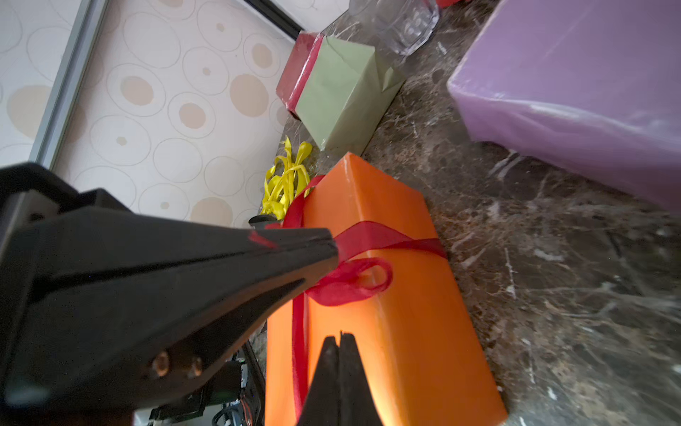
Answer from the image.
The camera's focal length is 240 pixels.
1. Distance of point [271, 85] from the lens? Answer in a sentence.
I'd say 70.2 centimetres.
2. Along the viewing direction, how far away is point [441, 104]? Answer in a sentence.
That's 26.6 centimetres.
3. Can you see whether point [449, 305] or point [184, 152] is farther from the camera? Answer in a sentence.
Point [184, 152] is the more distant one.
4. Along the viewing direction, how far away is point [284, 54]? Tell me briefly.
Maybe 71.1 centimetres.
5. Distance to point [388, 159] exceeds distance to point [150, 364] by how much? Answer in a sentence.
That's about 24.6 centimetres.
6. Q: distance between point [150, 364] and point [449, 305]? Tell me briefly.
Best guess: 17.4 centimetres.
